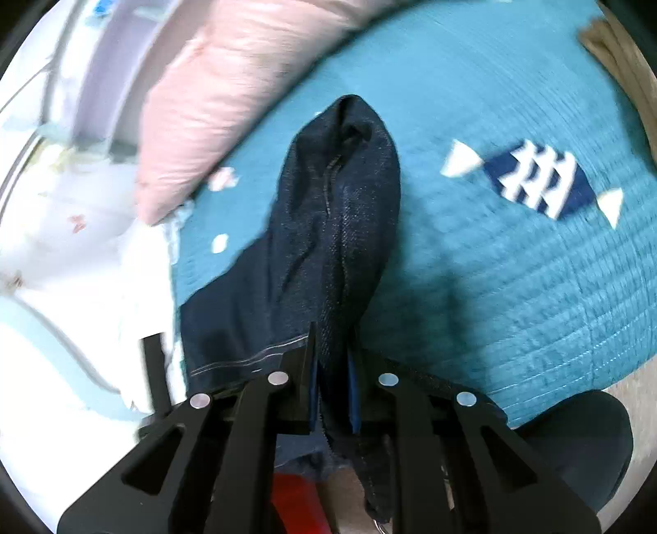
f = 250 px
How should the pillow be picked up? Grip a corner gently and lift.
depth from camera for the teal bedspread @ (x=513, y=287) About 6.3 inches
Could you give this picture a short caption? A black gripper lifts a piece of dark clothing above a bed.
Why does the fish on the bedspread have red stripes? Its stripes are actually white, on dark blue.
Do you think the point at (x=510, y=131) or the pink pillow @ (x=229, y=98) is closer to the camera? The point at (x=510, y=131)
